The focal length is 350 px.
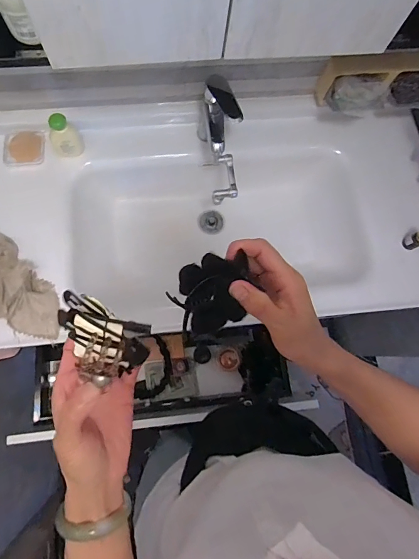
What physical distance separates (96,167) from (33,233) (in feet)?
0.685

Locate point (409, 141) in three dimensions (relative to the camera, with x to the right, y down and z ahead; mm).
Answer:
(484, -341, 852)

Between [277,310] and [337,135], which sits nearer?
[277,310]

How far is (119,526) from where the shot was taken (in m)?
0.351

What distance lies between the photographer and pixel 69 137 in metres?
0.708

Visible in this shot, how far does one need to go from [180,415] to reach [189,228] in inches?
17.26

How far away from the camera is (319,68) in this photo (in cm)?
72.0

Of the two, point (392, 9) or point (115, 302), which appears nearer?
point (392, 9)

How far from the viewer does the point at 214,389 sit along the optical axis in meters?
0.937

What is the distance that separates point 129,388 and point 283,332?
16.3 cm

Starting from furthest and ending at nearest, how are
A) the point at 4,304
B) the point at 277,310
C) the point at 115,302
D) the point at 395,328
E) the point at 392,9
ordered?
the point at 395,328, the point at 115,302, the point at 4,304, the point at 392,9, the point at 277,310

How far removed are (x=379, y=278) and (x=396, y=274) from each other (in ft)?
0.113

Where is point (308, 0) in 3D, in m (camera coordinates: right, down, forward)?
(0.127, -0.358, 0.419)

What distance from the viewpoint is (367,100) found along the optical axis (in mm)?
740

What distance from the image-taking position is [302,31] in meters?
0.465

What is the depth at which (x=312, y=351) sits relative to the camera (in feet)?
1.094

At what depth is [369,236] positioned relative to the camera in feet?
2.701

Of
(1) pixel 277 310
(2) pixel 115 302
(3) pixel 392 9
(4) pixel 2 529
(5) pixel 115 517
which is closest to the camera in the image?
(1) pixel 277 310

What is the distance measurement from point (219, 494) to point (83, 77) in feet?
2.498

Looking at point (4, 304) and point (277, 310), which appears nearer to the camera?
point (277, 310)

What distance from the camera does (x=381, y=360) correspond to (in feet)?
5.285

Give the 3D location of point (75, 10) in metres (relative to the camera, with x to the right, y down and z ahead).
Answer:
(-0.164, -0.331, 0.389)

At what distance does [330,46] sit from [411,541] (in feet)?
1.878
